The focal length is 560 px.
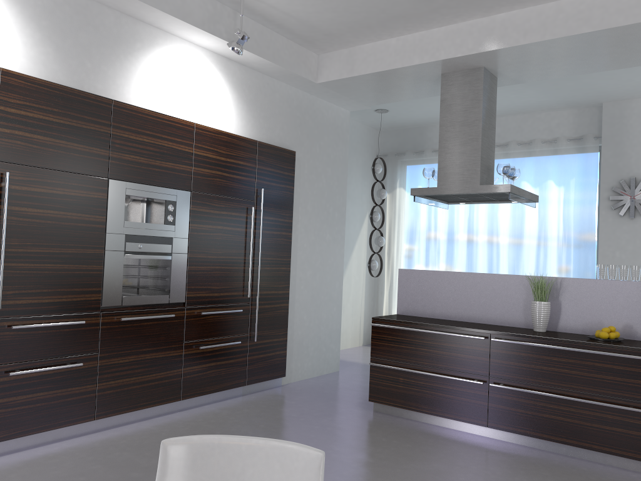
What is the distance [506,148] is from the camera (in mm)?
7858

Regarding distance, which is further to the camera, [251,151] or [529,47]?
[251,151]

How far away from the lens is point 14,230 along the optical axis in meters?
3.62

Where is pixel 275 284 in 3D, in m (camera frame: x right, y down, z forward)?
(-0.46, 0.45, 5.72)

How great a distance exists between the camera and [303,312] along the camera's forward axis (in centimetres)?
620

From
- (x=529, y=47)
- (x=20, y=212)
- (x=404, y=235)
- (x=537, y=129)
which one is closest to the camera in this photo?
(x=20, y=212)

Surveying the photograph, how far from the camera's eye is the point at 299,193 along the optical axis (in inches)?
240

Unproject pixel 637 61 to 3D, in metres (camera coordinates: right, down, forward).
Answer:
(2.76, -1.56, 4.84)

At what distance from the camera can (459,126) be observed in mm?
5225

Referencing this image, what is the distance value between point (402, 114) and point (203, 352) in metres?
4.76

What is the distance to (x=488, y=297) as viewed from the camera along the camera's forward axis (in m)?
4.92

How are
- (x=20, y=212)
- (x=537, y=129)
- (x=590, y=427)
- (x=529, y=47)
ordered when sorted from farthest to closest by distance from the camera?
(x=537, y=129) → (x=529, y=47) → (x=590, y=427) → (x=20, y=212)

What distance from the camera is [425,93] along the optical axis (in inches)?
237

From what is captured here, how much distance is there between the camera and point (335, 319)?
670cm

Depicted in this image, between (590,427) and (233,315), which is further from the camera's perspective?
(233,315)

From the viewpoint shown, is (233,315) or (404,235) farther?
(404,235)

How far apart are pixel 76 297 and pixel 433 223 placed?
5.71 meters

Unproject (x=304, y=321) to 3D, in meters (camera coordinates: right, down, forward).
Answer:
(-0.18, 0.91, 6.22)

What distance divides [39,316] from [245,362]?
211 cm

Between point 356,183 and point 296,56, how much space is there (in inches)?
131

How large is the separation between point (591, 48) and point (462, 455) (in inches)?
134

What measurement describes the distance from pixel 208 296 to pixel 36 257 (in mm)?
1582

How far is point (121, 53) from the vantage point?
4.30 meters
